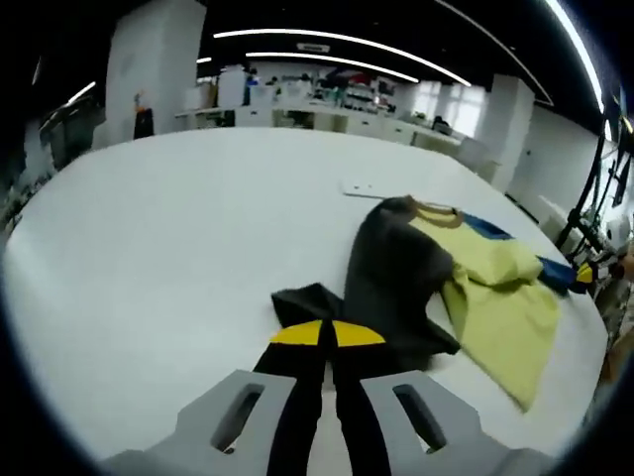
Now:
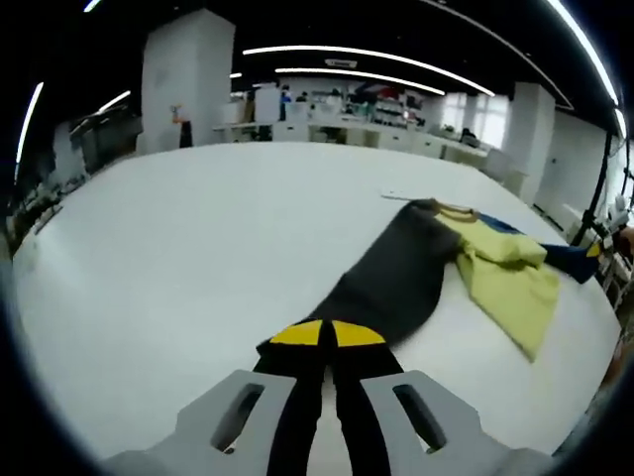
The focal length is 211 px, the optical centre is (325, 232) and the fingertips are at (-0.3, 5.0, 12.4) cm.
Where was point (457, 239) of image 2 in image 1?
[442, 255]
